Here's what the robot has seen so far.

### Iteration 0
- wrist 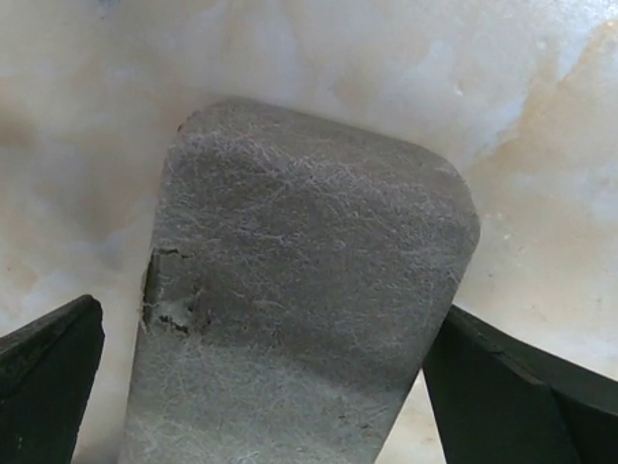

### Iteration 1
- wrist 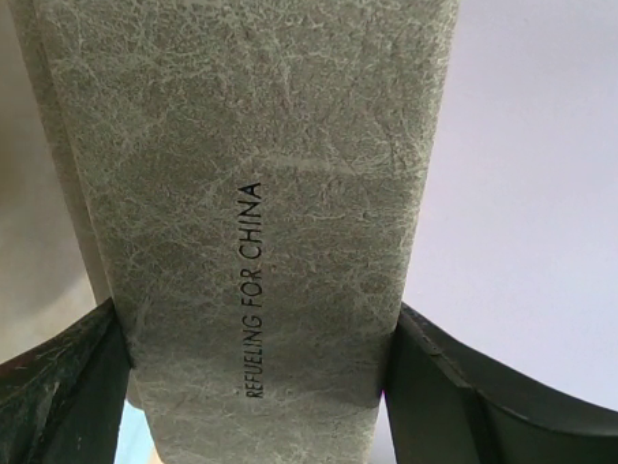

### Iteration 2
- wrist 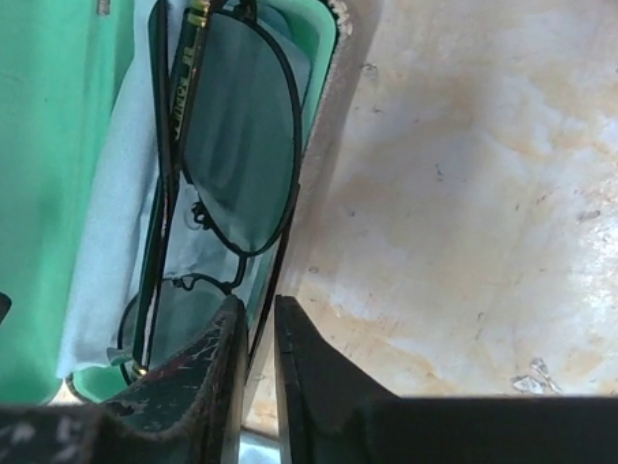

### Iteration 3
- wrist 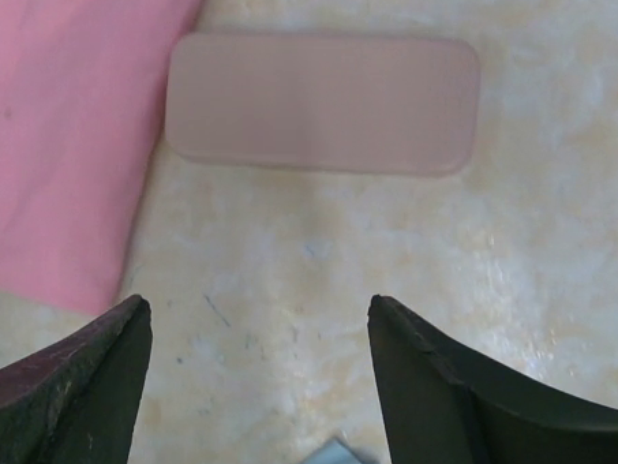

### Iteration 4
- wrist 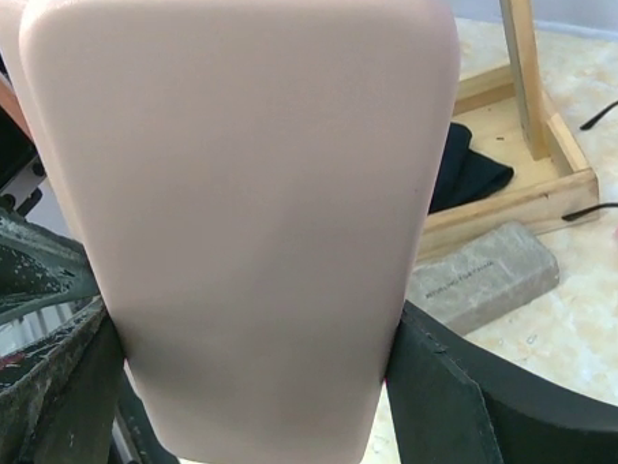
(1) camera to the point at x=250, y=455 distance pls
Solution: Around 6.3 inches
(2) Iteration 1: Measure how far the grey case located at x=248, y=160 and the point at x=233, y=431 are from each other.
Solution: Around 3.3 inches
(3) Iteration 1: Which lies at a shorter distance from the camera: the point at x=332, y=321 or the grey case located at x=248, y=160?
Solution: The grey case located at x=248, y=160
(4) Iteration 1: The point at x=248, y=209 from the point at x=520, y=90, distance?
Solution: Around 23.5 inches
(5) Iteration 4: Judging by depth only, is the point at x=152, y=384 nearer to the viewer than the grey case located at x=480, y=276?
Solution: Yes
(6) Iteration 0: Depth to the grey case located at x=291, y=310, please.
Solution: Around 4.6 inches
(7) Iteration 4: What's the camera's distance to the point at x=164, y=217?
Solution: Around 3.9 inches
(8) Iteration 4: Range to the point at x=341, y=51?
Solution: Around 3.0 inches
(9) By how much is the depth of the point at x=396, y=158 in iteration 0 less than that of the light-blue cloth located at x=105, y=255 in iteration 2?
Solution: 1.5 inches
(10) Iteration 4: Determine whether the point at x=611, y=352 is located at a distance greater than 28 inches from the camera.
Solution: No
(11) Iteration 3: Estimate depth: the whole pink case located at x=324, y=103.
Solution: Around 10.9 inches
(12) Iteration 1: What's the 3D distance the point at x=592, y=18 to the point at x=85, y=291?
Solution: Around 23.1 inches
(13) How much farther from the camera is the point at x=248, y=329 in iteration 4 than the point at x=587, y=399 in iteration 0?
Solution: 1.5 inches
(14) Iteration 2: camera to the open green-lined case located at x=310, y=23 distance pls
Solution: Around 4.7 inches
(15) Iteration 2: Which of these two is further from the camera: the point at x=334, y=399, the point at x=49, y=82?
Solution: The point at x=49, y=82
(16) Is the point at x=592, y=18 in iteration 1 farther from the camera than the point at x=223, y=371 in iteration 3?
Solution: Yes
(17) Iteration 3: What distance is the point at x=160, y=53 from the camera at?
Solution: Around 11.3 inches
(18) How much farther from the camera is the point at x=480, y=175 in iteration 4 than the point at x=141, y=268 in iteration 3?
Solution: 10.2 inches
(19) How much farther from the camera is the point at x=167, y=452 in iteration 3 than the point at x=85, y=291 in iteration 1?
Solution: 3.8 inches
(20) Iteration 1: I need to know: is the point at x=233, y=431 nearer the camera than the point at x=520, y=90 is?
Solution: Yes
